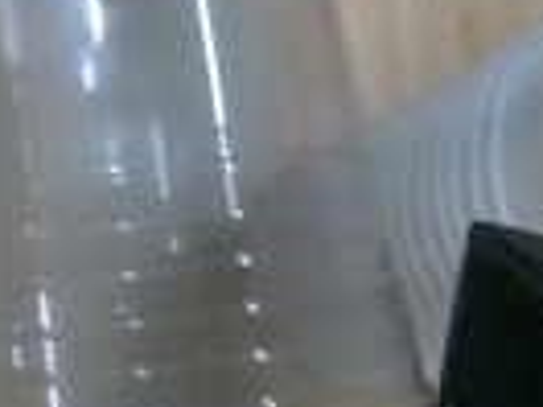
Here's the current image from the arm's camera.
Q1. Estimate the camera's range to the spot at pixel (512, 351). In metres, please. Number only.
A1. 0.095

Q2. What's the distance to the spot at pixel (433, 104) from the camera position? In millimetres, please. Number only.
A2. 194

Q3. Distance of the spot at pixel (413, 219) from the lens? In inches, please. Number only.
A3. 7.3

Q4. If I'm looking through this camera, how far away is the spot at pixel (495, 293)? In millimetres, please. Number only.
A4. 98

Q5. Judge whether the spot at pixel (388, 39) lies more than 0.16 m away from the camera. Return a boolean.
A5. true

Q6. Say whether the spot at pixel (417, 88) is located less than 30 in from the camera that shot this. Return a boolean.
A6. true

